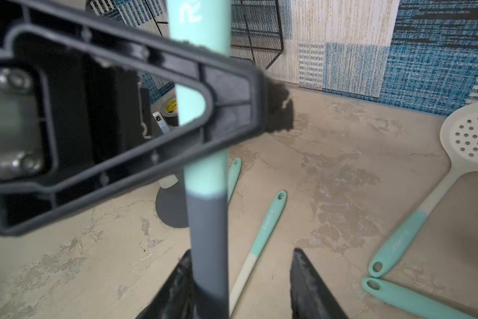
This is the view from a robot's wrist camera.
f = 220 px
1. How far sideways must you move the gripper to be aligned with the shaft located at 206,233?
Left 0.013 m
